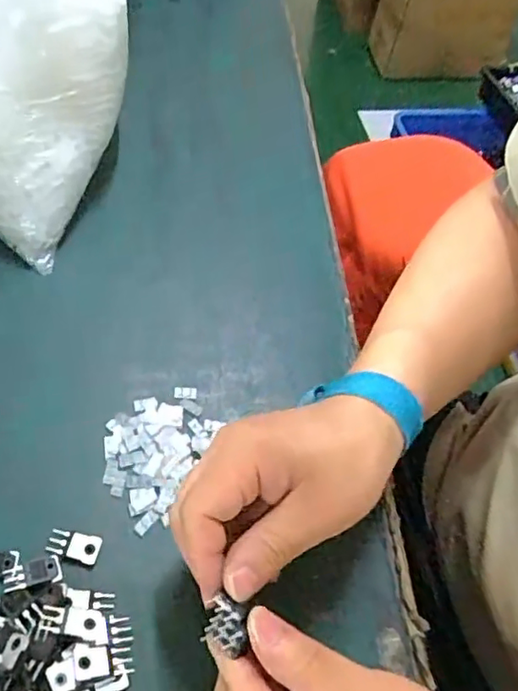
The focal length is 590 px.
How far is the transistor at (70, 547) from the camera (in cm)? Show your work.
Endpoints: (47, 538), (99, 554)
Physical size ≈ 3.2 cm
Apparent size = √((99 − 47)² + (554 − 538)²) = 54 px
Depth = focal length × physical size / apparent size = 590 × 3.2 / 54 = 35.0 cm
